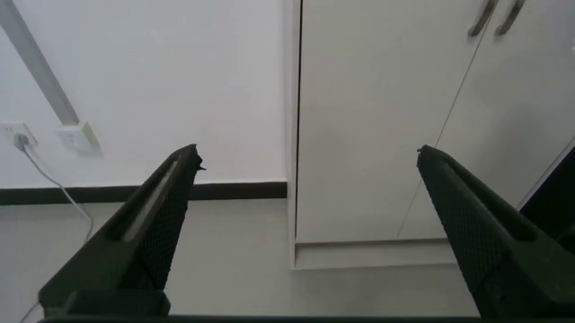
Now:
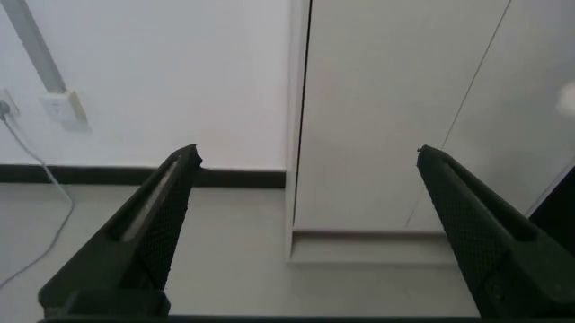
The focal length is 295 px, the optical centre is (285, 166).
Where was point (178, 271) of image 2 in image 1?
[194, 281]
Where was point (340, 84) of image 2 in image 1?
[331, 130]
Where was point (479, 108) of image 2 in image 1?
[454, 141]
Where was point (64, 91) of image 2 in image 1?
[77, 122]
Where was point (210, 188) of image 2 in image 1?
[217, 200]
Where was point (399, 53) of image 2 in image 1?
[381, 103]
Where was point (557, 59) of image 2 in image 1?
[519, 101]
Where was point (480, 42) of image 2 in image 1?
[451, 91]
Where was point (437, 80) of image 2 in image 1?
[415, 122]
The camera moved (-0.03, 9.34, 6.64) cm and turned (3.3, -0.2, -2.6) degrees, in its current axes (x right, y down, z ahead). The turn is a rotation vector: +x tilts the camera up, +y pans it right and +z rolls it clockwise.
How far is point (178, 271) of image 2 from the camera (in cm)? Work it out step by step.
Match in image 1: (194, 281)
Lens distortion: small
With the camera's turn undone = (194, 281) rotated by (-3.3, 0.2, 2.6) degrees = (187, 297)
Disparity in y = 297 − 271 = 26 px
Pixels from centre = 297 − 166 = 131 px
Depth = (focal length × move down − pixels from centre × move ahead) ÷ disparity = (295 × 9.34 − 131 × 6.64) ÷ 26 = (2755.3 − 869.84) ÷ 26 = 1885.46 ÷ 26 = 72.5 cm
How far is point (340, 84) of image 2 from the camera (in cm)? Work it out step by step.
Match in image 1: (331, 130)
Lens distortion: small
With the camera's turn undone = (331, 130) rotated by (-3.3, 0.2, 2.6) degrees = (333, 149)
Disparity in y = 149 − 84 = 65 px
Pixels from centre = 149 − 166 = -17 px
Depth = (focal length × move down − pixels from centre × move ahead) ÷ disparity = (295 × 9.34 − (-17) × 6.64) ÷ 65 = (2755.3 − (-112.88)) ÷ 65 = 2868.18 ÷ 65 = 44.1 cm
